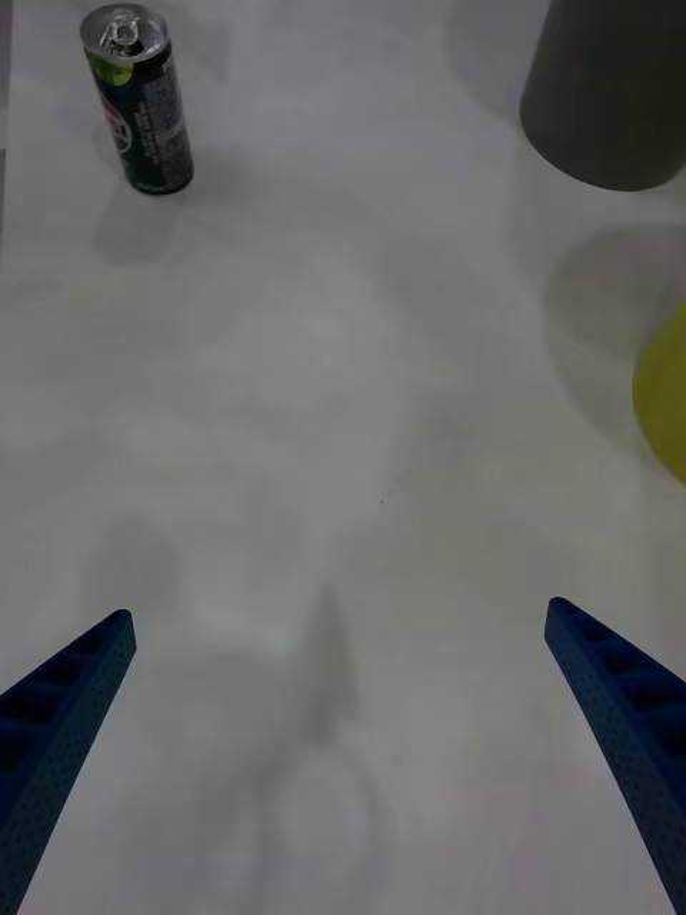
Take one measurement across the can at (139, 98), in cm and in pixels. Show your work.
Real span ≈ 4.8 cm
Edges: (104, 109), (177, 88)
Apparent span = √((177 − 104)² + (109 − 88)²) = 76 px
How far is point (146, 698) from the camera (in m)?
0.291
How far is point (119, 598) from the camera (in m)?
0.308
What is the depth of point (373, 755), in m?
0.295
